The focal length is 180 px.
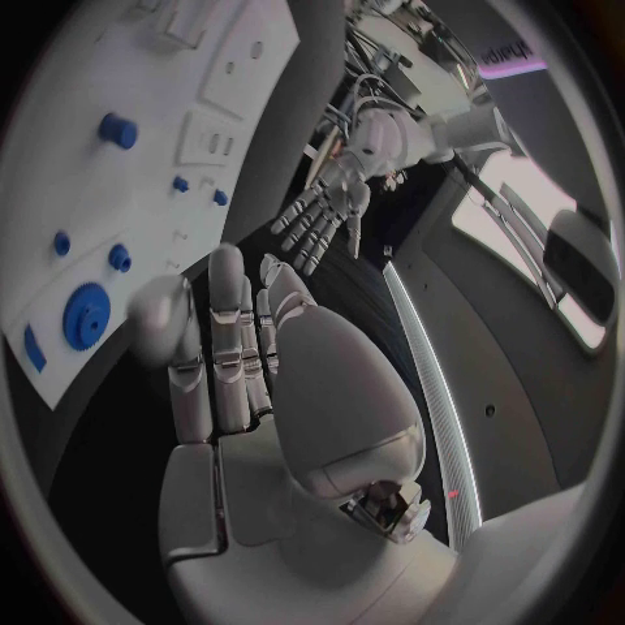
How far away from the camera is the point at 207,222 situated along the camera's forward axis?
257 mm

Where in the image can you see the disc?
(87,317)

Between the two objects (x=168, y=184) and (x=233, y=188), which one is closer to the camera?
(x=168, y=184)

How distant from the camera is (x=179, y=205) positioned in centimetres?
17.4

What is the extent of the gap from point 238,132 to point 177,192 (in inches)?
4.30

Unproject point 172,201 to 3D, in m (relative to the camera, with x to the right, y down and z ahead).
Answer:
(-0.164, -0.108, 0.159)

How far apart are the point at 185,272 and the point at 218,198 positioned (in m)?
0.121

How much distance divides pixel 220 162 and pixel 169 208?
3.46 inches

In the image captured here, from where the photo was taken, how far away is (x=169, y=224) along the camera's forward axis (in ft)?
0.576

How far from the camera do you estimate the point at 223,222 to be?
0.308 meters

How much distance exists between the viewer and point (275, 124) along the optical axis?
0.840 ft

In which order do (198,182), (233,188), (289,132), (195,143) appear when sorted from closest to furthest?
(195,143) → (198,182) → (233,188) → (289,132)

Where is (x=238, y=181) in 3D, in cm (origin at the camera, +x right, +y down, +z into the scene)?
(-12.6, -19.3, 27.5)

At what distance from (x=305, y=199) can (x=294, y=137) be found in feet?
0.665

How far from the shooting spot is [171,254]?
8.17 inches

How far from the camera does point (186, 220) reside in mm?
204

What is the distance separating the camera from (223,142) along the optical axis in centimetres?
17.3
